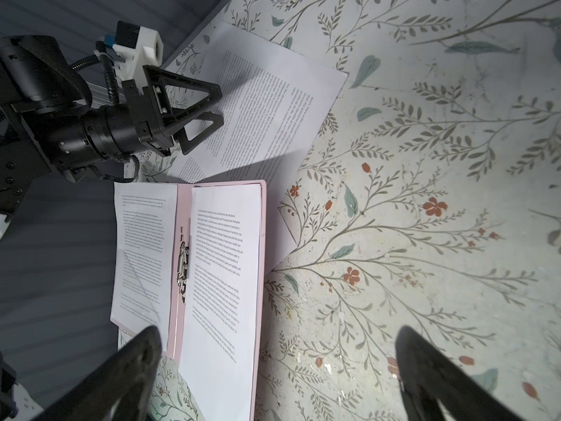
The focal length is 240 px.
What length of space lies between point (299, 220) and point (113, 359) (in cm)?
21.0

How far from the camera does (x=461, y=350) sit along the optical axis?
0.171m

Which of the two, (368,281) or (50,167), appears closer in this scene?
(368,281)

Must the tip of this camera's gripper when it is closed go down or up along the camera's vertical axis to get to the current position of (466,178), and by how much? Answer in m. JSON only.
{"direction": "up", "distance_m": 0.070}

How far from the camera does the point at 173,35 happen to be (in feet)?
1.648

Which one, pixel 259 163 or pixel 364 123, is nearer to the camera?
pixel 364 123

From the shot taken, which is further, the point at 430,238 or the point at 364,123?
the point at 364,123

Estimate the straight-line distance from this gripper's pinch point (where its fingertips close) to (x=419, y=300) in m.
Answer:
0.146

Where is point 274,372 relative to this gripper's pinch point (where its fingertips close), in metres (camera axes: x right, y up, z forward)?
(-0.006, -0.131, 0.190)

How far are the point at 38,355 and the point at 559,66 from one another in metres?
0.977

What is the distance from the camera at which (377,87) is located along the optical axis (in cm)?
21.4

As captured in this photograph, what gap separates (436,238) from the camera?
0.598ft

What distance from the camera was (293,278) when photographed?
272mm

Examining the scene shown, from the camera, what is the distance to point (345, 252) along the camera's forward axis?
0.758 ft

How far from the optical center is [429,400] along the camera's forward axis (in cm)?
8.2

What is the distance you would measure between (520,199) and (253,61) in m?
0.324

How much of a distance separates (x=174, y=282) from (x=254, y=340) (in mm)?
213

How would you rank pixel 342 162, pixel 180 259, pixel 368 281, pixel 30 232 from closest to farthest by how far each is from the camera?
pixel 368 281, pixel 342 162, pixel 180 259, pixel 30 232

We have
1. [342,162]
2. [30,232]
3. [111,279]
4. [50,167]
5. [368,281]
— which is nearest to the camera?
[368,281]

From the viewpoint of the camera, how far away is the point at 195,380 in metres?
0.351

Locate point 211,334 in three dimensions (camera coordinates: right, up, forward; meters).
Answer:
(-0.091, -0.153, 0.316)

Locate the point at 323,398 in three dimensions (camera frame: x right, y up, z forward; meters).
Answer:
(0.043, -0.177, 0.242)

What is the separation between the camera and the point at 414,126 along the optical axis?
19.4cm

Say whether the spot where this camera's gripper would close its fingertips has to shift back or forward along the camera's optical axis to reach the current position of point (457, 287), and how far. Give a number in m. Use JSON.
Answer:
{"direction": "forward", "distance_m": 0.078}

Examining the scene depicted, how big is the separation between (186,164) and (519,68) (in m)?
0.447

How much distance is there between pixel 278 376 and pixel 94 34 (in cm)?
69.3

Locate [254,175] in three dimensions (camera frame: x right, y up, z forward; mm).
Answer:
(-35, 44, 320)
